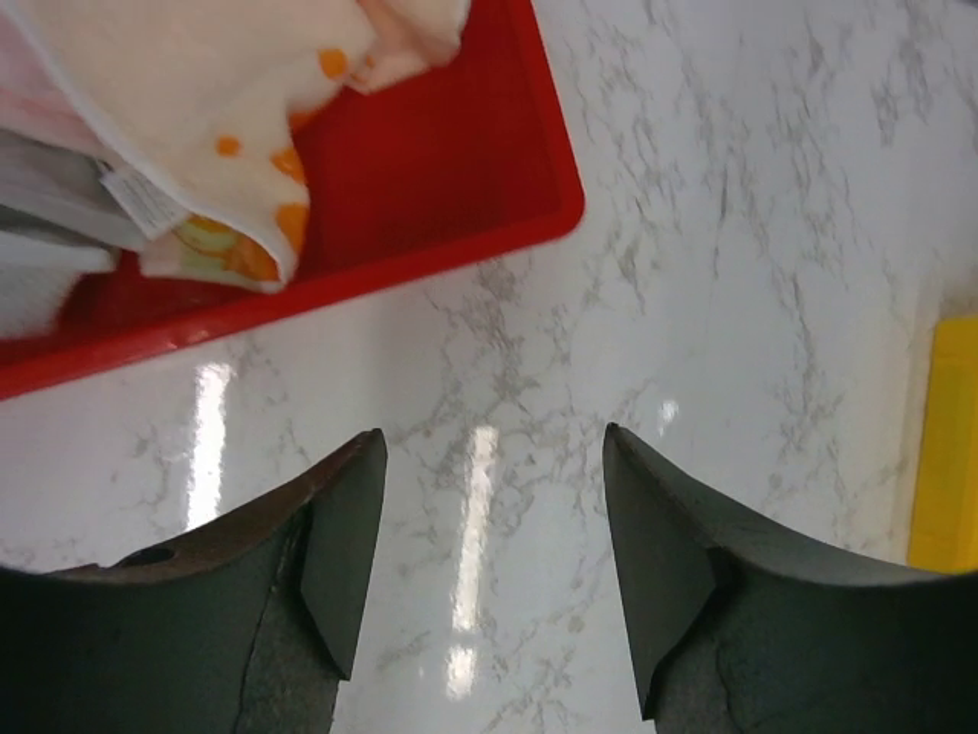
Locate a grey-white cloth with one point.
(x=38, y=178)
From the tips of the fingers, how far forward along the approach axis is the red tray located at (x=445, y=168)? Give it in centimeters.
26.1 centimeters.
